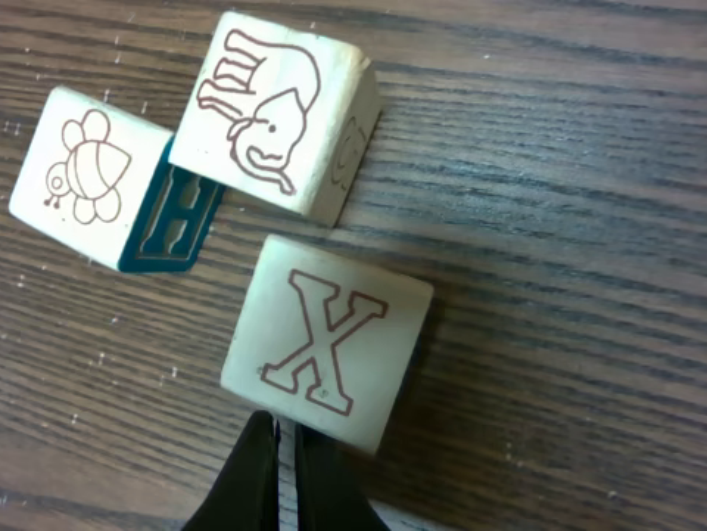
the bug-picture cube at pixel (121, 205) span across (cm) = 2.9
